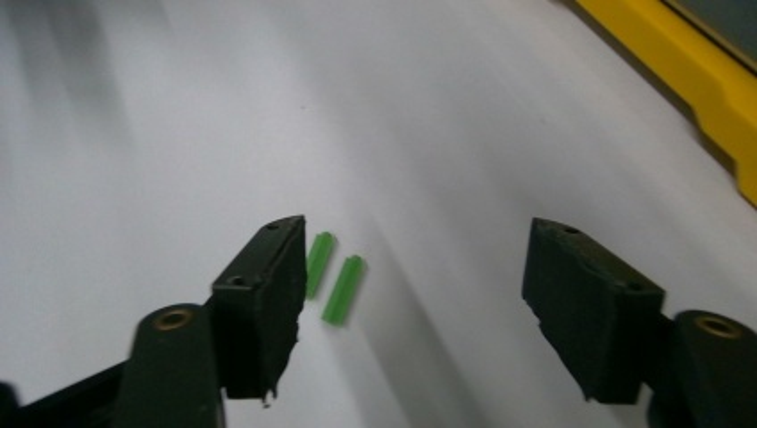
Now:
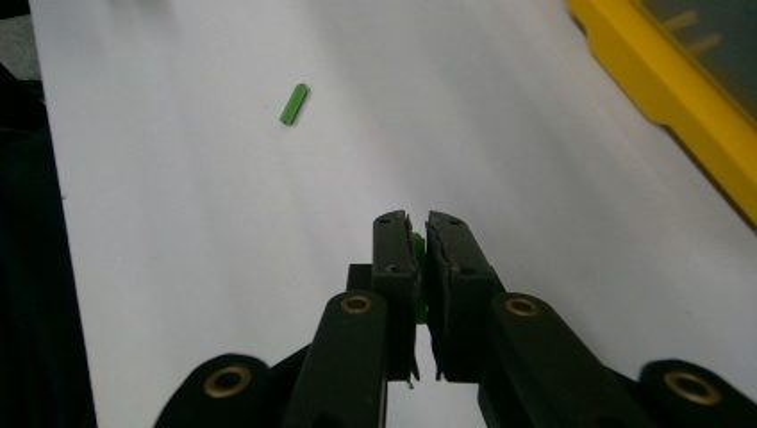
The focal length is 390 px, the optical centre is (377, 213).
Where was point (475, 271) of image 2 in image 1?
on the gripper
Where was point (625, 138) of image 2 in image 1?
out of view
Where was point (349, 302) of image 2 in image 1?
on the gripper
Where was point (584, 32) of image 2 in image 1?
[727, 164]
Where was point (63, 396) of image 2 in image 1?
out of view
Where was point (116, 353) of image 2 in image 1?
out of view
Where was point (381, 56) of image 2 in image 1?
[445, 197]
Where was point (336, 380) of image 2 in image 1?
on the gripper
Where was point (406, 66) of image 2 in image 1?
[484, 214]
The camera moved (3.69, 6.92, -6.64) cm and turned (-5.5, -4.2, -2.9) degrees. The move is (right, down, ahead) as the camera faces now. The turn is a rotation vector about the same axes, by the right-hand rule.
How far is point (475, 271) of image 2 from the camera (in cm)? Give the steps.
In image 1: it moves with the camera, so can't triangulate
Estimated depth ≈ 7.6 cm
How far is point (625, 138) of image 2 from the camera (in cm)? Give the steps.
In image 1: out of view, so can't triangulate
Estimated depth ≈ 18.1 cm
